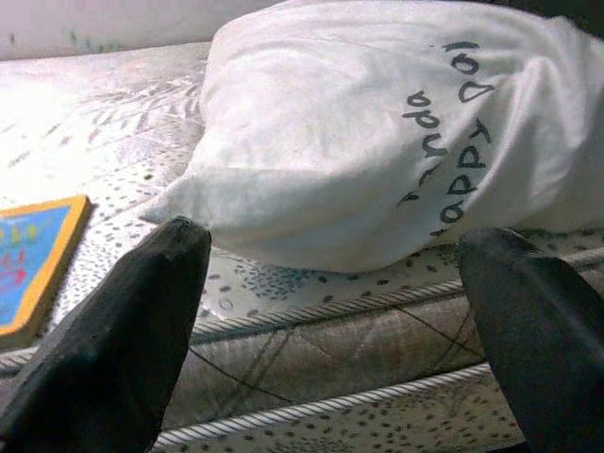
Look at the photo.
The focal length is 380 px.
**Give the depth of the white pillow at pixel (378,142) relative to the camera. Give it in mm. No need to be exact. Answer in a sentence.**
It's about 227 millimetres away.

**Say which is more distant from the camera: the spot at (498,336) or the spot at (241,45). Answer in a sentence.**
The more distant is the spot at (241,45).

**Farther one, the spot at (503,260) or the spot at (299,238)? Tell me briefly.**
Farther: the spot at (299,238)

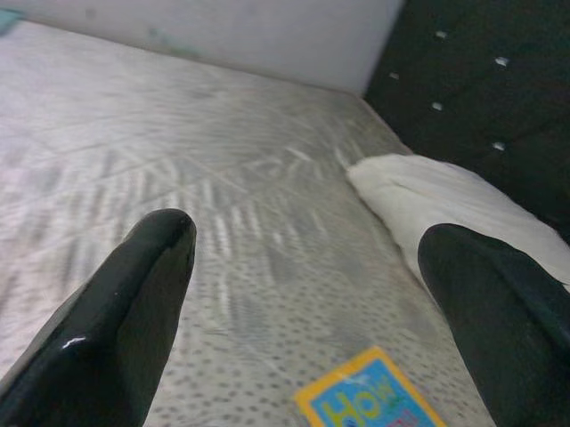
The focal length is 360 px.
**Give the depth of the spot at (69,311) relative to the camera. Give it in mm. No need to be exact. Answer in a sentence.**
It's about 62 millimetres away.

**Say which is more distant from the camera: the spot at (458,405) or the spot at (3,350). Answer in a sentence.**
The more distant is the spot at (458,405).

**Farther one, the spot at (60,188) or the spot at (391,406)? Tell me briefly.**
Farther: the spot at (60,188)

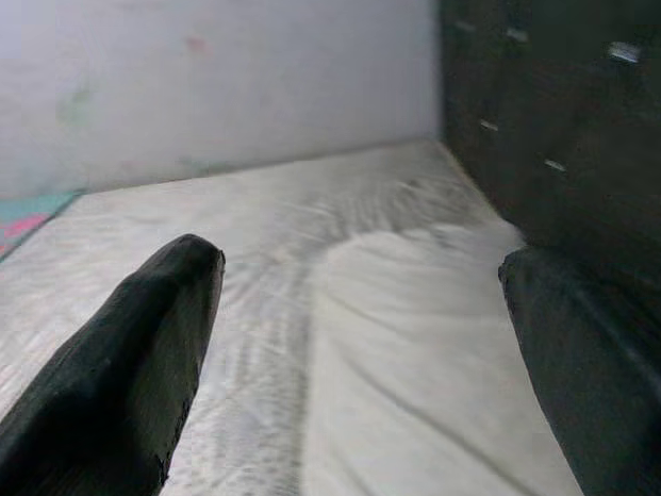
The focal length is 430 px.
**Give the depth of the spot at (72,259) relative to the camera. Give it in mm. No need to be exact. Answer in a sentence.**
It's about 1068 millimetres away.

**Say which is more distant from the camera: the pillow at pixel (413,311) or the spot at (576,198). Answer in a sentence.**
The more distant is the spot at (576,198).

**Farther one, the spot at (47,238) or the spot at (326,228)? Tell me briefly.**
Farther: the spot at (47,238)

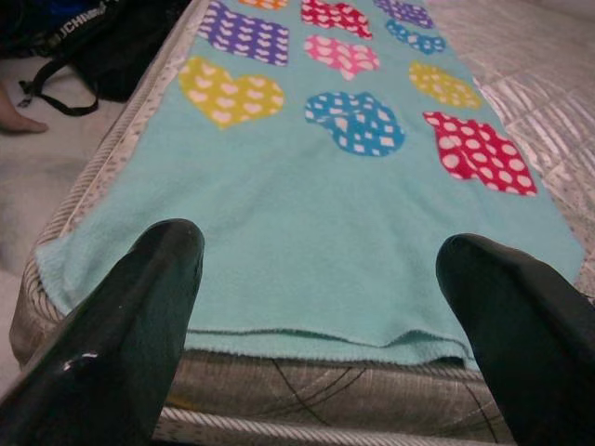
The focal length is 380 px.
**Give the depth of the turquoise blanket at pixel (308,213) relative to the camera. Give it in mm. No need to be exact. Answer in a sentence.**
It's about 334 millimetres away.

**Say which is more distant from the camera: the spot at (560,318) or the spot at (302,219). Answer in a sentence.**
The more distant is the spot at (302,219).

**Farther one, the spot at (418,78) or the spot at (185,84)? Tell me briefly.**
Farther: the spot at (418,78)

